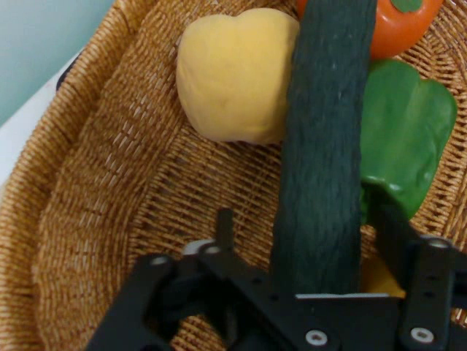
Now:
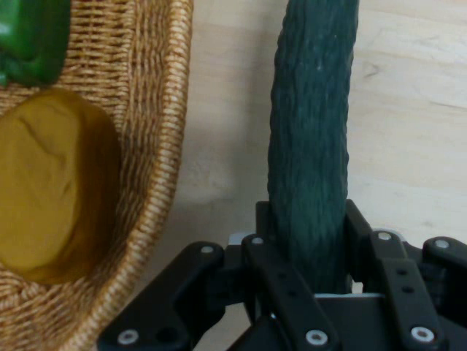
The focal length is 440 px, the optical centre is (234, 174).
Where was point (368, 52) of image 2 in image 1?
out of view
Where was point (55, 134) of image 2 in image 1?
hidden
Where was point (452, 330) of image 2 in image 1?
on the gripper
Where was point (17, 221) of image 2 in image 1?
out of view
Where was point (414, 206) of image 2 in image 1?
out of view
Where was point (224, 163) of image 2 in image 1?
out of view
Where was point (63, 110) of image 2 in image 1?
hidden
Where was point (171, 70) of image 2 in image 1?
out of view
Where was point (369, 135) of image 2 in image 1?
out of view
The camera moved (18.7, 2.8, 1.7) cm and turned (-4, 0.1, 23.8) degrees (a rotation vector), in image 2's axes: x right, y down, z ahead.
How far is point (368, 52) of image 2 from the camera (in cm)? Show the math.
In image 1: out of view, so can't triangulate
Depth by eye ≈ 25.7 cm
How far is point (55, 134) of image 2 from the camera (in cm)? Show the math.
In image 1: hidden, so can't triangulate
Depth by eye ≈ 19.6 cm
